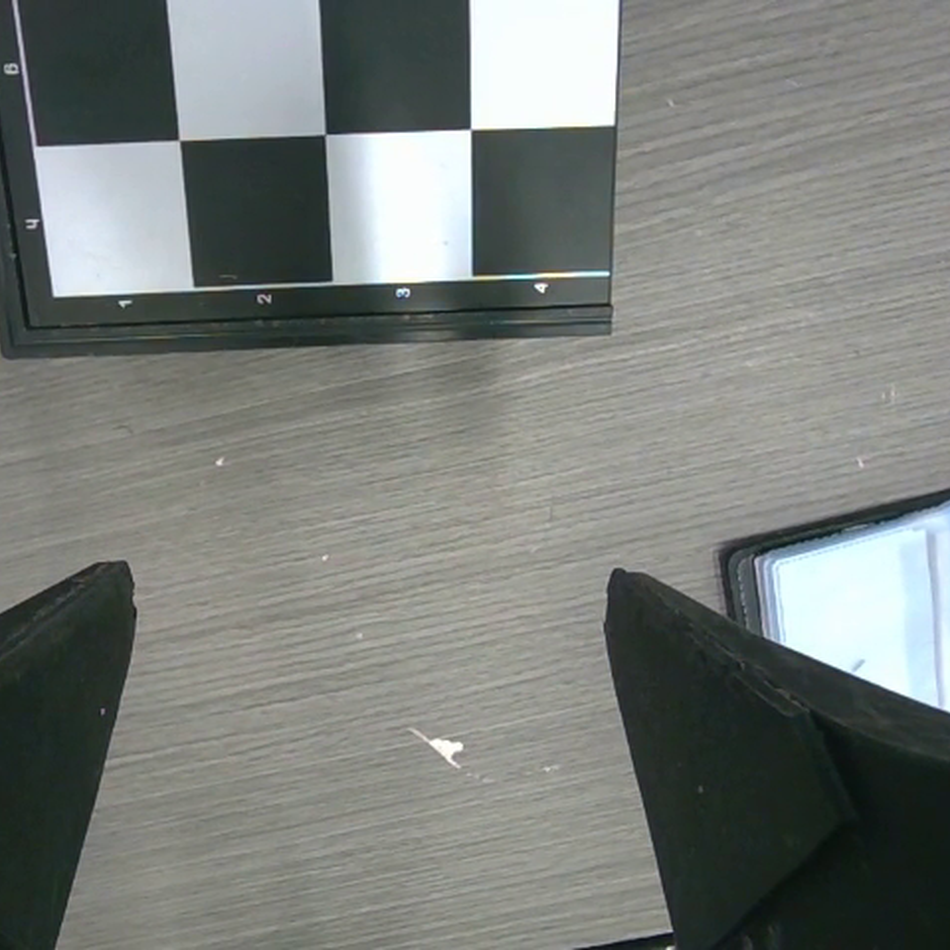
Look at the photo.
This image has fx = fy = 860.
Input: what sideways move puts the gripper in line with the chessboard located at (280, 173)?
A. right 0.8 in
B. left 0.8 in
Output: B.
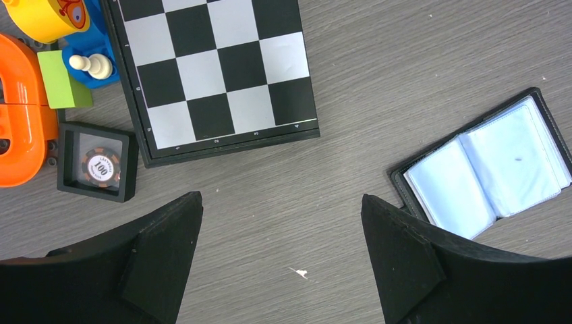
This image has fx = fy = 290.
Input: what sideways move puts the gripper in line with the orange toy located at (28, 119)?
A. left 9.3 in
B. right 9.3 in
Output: A.
